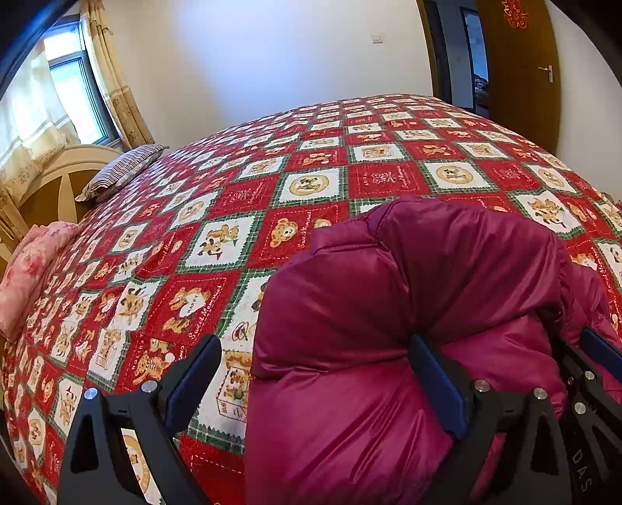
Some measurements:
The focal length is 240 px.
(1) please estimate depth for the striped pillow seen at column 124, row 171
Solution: ~94.6 cm
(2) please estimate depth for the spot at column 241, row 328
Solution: ~17.1 cm
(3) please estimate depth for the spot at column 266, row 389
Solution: ~9.2 cm
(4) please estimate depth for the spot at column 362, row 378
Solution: ~8.9 cm
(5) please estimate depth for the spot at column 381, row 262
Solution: ~9.0 cm
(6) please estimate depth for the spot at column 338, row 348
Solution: ~9.3 cm
